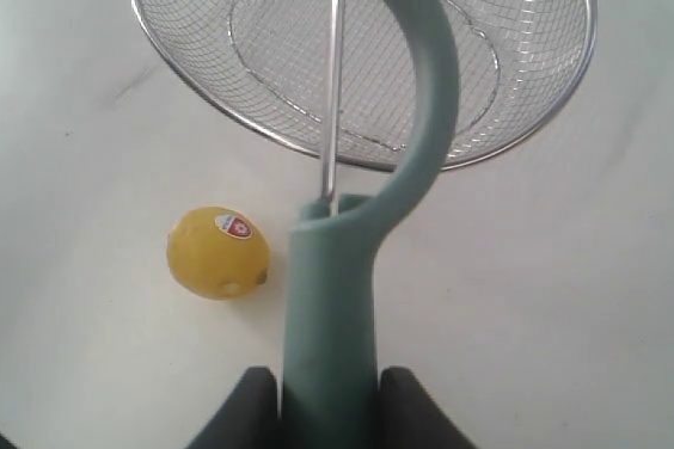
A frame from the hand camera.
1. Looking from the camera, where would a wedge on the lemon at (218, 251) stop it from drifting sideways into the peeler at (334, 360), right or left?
Right
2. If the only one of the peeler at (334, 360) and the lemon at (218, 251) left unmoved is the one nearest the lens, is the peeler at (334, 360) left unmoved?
Yes
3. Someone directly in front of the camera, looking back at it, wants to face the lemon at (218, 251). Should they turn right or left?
Right
